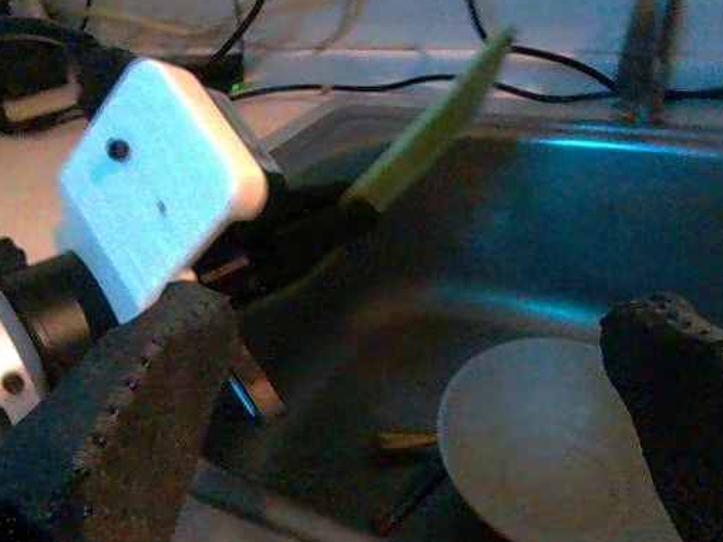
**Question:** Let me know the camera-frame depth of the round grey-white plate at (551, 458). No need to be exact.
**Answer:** 37 centimeters.

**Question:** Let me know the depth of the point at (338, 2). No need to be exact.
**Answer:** 55 centimeters.

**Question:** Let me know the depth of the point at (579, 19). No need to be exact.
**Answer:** 46 centimeters.

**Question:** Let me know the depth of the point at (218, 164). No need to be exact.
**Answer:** 14 centimeters.

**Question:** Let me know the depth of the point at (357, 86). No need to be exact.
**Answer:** 57 centimeters.

